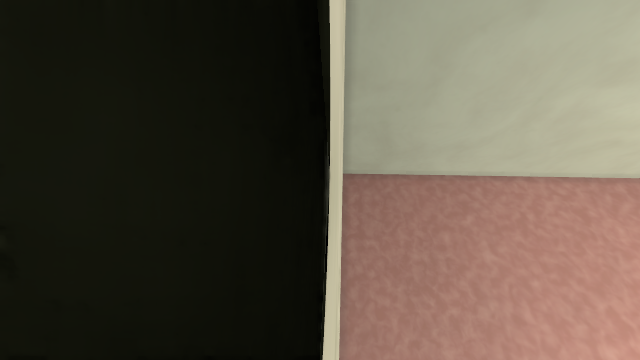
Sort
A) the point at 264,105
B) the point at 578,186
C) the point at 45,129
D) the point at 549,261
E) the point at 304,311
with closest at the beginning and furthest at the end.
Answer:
the point at 45,129 → the point at 264,105 → the point at 304,311 → the point at 549,261 → the point at 578,186

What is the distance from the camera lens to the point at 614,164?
1.16 m

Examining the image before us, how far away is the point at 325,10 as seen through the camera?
65.1cm

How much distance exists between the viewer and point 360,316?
101.9 cm

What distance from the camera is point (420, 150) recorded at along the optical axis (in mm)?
1163

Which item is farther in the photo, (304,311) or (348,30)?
(348,30)

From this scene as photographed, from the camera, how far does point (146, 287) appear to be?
9.6 cm

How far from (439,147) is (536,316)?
829 mm

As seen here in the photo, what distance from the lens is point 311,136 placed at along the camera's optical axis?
0.58m

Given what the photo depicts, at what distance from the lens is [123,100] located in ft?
0.28

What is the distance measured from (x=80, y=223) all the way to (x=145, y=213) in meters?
0.02

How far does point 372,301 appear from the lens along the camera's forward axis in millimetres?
1045

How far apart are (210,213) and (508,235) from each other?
57.15 inches

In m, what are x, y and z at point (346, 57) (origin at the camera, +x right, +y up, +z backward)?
(0.089, 0.413, -0.767)

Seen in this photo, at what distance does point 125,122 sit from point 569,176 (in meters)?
1.89

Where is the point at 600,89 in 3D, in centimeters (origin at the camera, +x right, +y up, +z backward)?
(99.3, 32.0, -80.6)

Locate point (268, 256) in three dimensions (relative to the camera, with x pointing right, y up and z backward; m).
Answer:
(-0.058, -0.086, -0.255)

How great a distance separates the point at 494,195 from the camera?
4.123 feet

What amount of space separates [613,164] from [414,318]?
128.7 centimetres

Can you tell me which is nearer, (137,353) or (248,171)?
(137,353)

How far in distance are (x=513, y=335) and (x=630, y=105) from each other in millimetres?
997

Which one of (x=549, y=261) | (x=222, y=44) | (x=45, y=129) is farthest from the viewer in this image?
(x=549, y=261)

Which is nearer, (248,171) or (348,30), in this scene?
(248,171)
